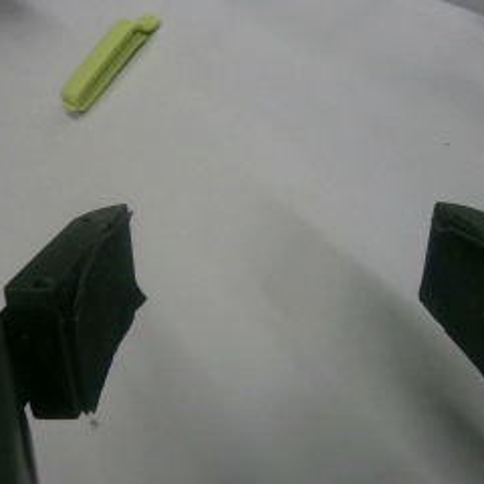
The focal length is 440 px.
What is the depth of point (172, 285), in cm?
15.8
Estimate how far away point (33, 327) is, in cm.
6.8
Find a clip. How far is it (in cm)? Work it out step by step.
Pixel: (105, 61)
Edges: (93, 48), (120, 71)
Size in the image = √((120 − 93)² + (71 − 48)²) = 35 px
True size ≈ 1.7 cm
Depth = focal length × true size / size in the image = 440 × 1.7 / 35 = 21.4 cm
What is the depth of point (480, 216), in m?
0.09
